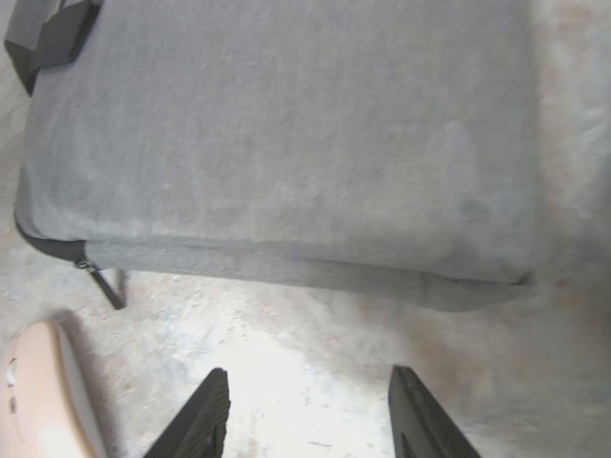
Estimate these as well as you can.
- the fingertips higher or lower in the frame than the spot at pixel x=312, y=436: higher
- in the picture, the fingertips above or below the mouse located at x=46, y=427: above
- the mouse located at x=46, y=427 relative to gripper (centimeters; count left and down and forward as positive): [15, 10, 4]
